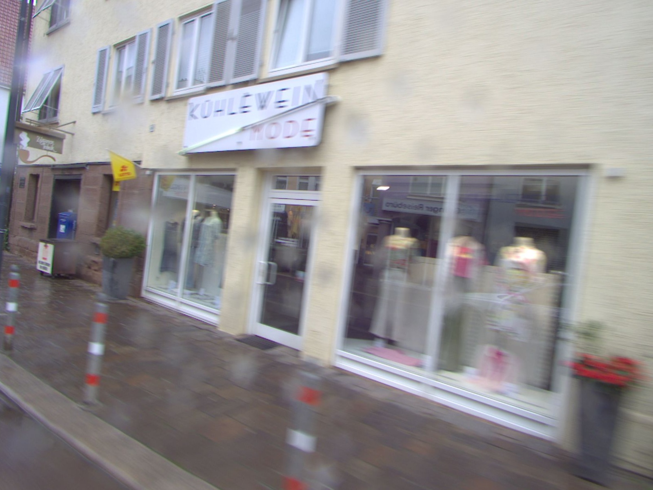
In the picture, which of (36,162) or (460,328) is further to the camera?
(36,162)

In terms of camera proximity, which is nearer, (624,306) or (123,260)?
(624,306)

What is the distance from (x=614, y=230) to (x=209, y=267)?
6.22m

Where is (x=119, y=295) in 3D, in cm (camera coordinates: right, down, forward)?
(-379, 90, 753)

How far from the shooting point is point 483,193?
192 inches

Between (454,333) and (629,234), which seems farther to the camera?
(454,333)

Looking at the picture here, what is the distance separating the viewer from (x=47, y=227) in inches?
433

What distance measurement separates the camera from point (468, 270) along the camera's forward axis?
4531mm

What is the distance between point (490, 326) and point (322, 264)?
2.15 m

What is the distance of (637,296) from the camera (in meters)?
3.11

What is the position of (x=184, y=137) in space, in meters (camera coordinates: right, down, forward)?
(-2.43, -1.78, 7.06)

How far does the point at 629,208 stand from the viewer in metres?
3.20

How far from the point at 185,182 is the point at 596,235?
6.63 m

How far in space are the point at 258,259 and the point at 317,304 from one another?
148 cm

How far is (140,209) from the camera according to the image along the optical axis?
8050 mm

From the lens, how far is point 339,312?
4938mm

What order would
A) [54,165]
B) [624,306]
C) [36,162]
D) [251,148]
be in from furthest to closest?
[36,162] > [54,165] > [251,148] > [624,306]

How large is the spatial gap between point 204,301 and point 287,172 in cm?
276

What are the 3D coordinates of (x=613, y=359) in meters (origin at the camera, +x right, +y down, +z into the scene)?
(2.28, 0.87, 3.10)

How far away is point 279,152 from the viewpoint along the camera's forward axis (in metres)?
5.72

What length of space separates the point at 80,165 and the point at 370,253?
365 inches

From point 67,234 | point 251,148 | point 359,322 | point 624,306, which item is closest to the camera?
point 624,306

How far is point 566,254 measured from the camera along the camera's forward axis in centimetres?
1120
